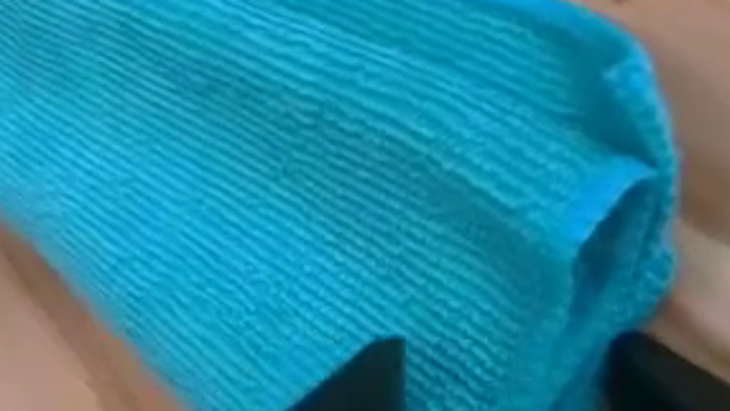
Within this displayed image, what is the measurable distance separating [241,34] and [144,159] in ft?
0.10

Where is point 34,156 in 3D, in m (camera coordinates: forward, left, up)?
(0.159, 0.060, 0.009)

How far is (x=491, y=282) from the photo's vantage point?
100mm

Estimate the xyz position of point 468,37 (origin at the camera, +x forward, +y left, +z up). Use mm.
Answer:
(107, -14, 22)

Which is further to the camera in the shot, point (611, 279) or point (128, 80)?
point (128, 80)

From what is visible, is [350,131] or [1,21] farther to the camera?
[1,21]

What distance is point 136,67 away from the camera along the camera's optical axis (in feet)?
0.47

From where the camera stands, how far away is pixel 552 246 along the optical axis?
0.09 meters

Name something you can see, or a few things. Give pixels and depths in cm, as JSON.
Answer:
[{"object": "teal towel", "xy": [248, 151], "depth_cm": 12.9}]

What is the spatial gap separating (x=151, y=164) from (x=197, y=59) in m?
0.02

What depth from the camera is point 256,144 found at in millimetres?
128

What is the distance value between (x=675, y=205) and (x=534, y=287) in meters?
0.02

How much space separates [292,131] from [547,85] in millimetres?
40

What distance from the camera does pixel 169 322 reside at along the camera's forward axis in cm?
13.1

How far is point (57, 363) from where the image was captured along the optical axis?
16.8 centimetres

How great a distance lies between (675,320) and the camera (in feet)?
0.30

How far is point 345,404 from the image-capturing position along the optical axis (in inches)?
3.22
